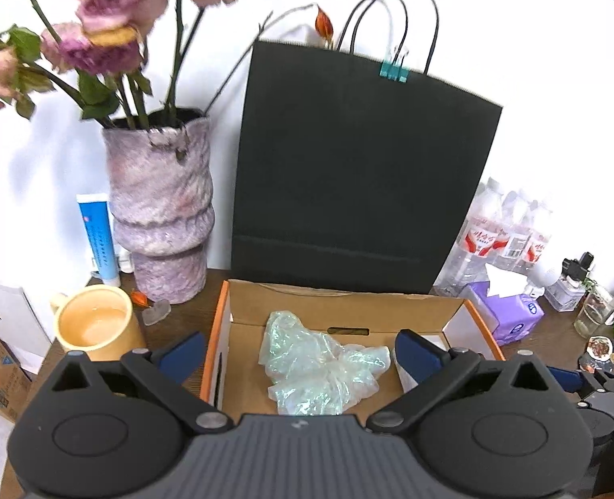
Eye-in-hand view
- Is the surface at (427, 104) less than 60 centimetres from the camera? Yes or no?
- Yes.
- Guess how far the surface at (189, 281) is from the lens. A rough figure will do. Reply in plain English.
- The surface at (189, 281) sits about 38 centimetres away.
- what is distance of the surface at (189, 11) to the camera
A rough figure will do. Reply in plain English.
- Its depth is about 26 centimetres.
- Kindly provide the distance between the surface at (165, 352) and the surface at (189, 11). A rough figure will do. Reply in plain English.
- The distance is about 39 centimetres.
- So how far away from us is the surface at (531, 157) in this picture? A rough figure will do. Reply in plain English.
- That's 39 centimetres.
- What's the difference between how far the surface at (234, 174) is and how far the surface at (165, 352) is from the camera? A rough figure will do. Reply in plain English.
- It's 30 centimetres farther away.
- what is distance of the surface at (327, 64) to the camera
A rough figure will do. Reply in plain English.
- About 23 centimetres.
